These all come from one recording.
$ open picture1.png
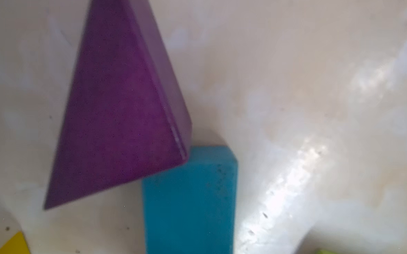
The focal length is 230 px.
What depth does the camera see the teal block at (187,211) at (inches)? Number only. 2.8
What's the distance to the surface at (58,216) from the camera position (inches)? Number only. 3.6
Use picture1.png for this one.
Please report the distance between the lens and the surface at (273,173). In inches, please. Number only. 3.4
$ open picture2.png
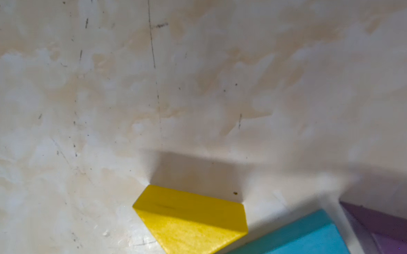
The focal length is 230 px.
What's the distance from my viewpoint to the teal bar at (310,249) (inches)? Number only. 4.8
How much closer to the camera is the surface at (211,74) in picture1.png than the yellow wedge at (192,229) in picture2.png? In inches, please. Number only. 1.3
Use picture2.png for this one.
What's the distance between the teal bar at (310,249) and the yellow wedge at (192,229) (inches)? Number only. 2.5
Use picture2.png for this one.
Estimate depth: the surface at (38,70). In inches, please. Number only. 5.5
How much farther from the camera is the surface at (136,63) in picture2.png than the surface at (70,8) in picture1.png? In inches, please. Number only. 2.3
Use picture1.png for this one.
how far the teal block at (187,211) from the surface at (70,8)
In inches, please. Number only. 2.8
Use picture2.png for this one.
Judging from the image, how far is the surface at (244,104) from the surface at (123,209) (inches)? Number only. 3.9
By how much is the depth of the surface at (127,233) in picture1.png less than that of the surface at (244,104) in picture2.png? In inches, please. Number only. 1.6
